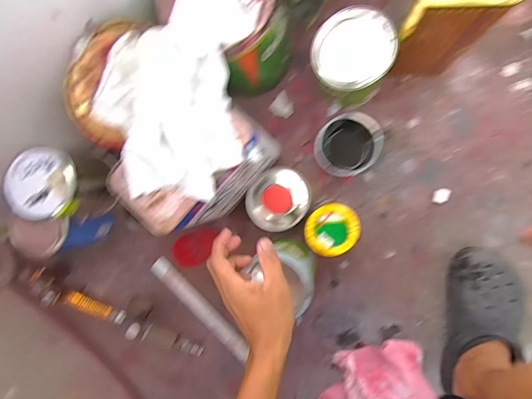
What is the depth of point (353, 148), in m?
0.527
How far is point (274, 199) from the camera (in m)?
0.560
